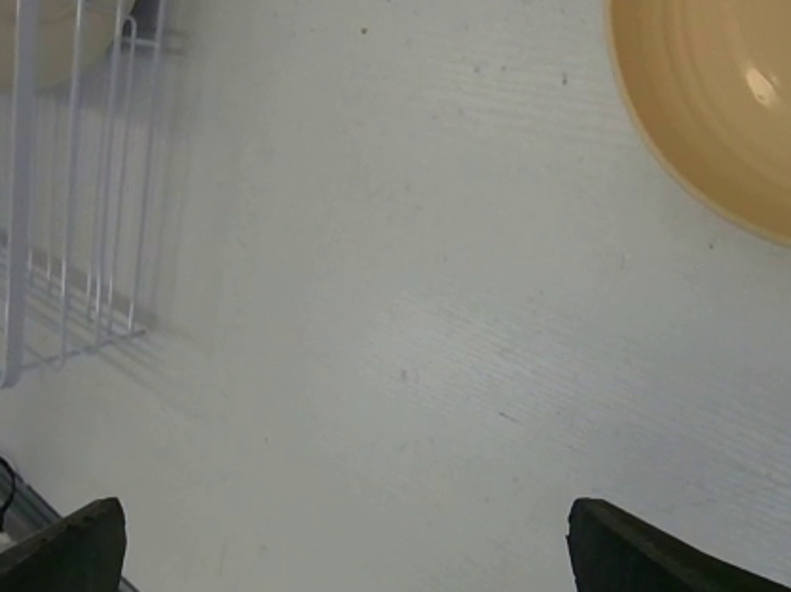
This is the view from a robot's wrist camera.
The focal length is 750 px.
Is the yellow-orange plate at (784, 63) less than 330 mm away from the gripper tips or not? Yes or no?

yes

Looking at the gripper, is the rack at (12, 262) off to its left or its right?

left

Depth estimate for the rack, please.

414 mm

